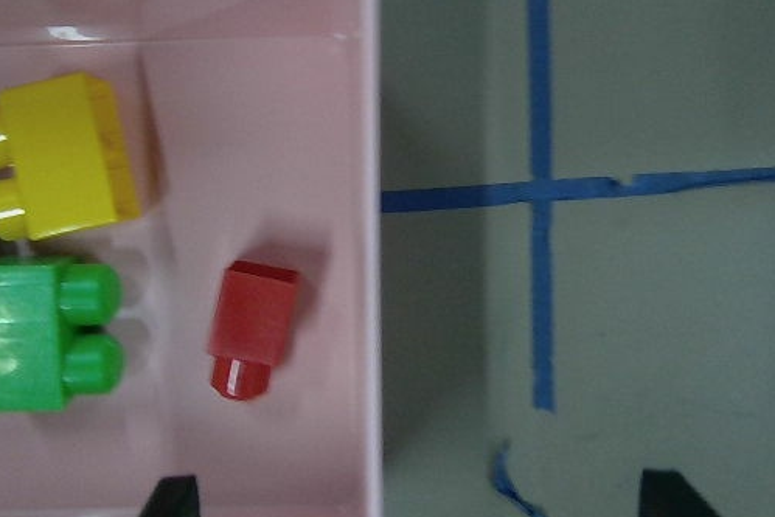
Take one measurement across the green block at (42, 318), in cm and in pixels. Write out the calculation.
True span ≈ 6.5 cm
Edges: (41, 259), (44, 411)
Apparent span = √((44 − 41)² + (411 − 259)²) = 152 px
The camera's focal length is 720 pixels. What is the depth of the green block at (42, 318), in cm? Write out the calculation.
Depth = focal length × true span / apparent span = 720 × 6.5 / 152 = 30.8 cm
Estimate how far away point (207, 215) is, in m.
0.332
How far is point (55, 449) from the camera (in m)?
0.346
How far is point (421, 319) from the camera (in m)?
0.337
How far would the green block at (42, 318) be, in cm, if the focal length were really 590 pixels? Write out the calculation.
Depth = focal length × true span / apparent span = 590 × 6.5 / 152 = 25.2 cm
